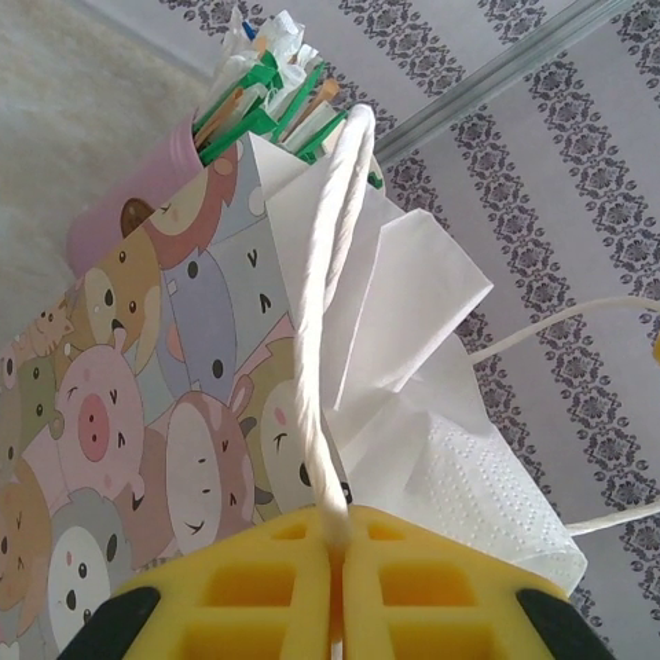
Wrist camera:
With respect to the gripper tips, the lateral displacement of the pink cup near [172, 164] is 10.8 cm to the left.
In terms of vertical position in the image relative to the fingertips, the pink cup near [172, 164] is further up.
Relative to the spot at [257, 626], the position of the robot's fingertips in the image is higher.
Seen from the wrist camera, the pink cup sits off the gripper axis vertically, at 1.7 cm up.
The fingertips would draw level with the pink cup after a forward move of 29.7 cm.
